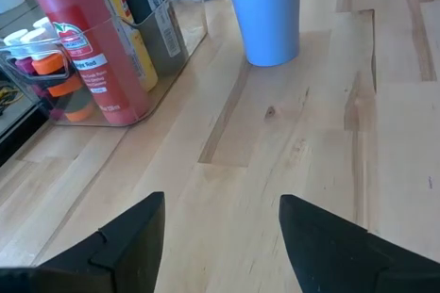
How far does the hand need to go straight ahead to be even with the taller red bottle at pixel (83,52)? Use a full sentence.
Looking down the gripper's axis, the fingertips are behind the taller red bottle at pixel (83,52) by 17.2 centimeters.

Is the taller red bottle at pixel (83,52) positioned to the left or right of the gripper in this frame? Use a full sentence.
For alignment with the taller red bottle at pixel (83,52), the direction of travel is left.

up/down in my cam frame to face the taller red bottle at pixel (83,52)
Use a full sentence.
Aiming the end effector at the taller red bottle at pixel (83,52) requires, in the camera image, a move up.

